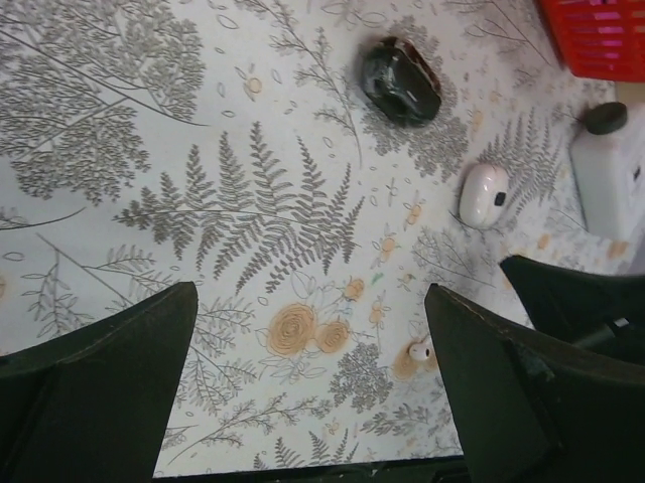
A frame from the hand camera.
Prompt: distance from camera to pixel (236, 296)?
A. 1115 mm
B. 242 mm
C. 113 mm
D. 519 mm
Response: B.

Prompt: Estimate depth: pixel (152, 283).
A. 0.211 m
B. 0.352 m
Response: A.

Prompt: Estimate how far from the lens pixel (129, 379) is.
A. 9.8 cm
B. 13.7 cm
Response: A.

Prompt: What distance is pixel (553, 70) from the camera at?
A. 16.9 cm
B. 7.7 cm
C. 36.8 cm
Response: C.

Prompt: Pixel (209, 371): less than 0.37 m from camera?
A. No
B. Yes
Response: B.

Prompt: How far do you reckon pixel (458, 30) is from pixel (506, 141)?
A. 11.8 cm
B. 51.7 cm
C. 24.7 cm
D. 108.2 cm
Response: A.

